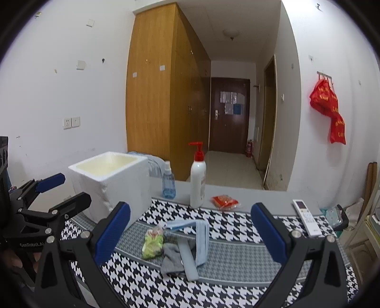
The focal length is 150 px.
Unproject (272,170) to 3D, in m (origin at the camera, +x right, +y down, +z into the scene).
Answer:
(1.118, 0.121, 1.739)

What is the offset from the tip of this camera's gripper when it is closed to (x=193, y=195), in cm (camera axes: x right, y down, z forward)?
(0.9, 6.5, 29.2)

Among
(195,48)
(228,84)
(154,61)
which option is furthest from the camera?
(228,84)

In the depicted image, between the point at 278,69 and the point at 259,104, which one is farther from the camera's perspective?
the point at 259,104

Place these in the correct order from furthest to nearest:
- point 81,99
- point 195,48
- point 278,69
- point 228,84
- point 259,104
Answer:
point 228,84 → point 259,104 → point 195,48 → point 278,69 → point 81,99

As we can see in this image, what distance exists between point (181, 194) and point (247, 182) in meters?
2.00

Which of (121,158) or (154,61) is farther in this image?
(154,61)

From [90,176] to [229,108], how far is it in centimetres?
376.6

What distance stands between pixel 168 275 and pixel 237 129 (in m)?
3.80

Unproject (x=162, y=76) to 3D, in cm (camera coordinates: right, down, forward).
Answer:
(-29.1, -88.7, 131.9)

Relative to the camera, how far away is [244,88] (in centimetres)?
324.1

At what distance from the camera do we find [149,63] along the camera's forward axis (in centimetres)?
130.1

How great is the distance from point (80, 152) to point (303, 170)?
6.851 ft

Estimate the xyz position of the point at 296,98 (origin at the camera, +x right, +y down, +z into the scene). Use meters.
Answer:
(1.017, -0.605, 1.018)

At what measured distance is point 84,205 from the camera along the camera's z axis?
12.1 centimetres

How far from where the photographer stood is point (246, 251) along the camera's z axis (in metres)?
0.27

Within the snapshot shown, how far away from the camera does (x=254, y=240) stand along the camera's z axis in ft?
0.97

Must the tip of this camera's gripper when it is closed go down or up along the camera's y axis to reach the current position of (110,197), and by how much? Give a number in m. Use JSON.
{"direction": "down", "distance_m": 0.040}

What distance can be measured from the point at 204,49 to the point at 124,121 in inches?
93.13

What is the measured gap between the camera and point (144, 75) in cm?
135.9

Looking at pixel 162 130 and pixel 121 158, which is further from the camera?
pixel 162 130

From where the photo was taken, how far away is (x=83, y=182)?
0.27 m

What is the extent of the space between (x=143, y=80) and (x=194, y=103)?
1026 millimetres

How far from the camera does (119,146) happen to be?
1558 mm

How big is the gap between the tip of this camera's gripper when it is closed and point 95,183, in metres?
0.23

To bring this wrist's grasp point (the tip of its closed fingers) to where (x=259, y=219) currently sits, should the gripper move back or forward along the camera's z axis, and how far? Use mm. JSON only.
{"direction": "back", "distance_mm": 40}

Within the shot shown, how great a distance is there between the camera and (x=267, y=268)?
20.8 cm
